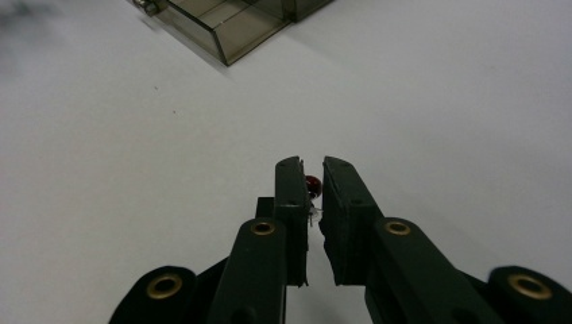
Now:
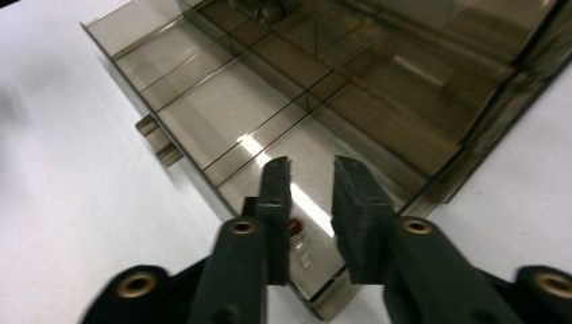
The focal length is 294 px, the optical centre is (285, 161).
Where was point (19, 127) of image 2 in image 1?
[57, 19]
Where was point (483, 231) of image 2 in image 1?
[316, 32]
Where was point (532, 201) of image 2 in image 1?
[344, 21]
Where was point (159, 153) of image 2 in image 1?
[146, 8]
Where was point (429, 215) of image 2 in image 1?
[290, 29]
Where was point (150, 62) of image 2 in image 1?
out of view
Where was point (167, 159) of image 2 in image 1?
[150, 12]
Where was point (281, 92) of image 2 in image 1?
out of view
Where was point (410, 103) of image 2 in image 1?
out of view
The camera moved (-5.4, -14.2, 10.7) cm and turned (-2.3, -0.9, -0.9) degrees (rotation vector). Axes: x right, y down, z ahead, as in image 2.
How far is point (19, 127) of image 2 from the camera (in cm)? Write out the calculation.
In image 1: (57, 19)
Lens distortion: small
With the camera's turn undone = (57, 19) rotated by (2.3, 0.9, 0.9) degrees = (62, 2)
Disparity in y = 2 - 127 = -125 px
Pixels from centre = 2 - 161 = -159 px
Depth = (focal length * move down - pixels from centre * move ahead) / disparity = (294 * (-14.2) - (-159) * 10.7) / (-125) = (-4174.8 - (-1701.3)) / (-125) = -2473.5 / (-125) = 19.8 cm
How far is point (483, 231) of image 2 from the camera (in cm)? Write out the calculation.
In image 1: (316, 32)
Lens distortion: small
With the camera's turn undone = (316, 32) rotated by (2.3, 0.9, 0.9) degrees = (323, 18)
Disparity in y = 18 - 231 = -213 px
Pixels from centre = 18 - 161 = -143 px
Depth = (focal length * move down - pixels from centre * move ahead) / disparity = (294 * (-14.2) - (-143) * 10.7) / (-213) = (-4174.8 - (-1530.1)) / (-213) = -2644.7 / (-213) = 12.4 cm
